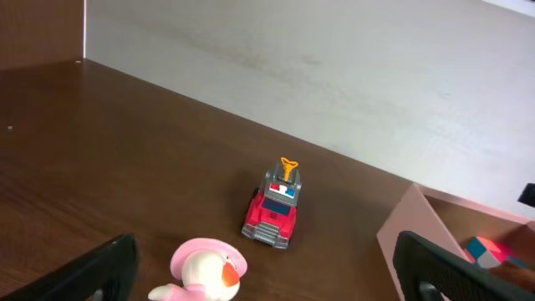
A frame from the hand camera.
* **axial distance tip to the multicoloured puzzle cube at column 487, row 253:** 7.7 inches
* **the toy at column 272, row 213 forward separation from the jaw tips along the gripper's axis:** 7.0 inches
* **the multicoloured puzzle cube at column 487, row 253 left/right of gripper:** Right
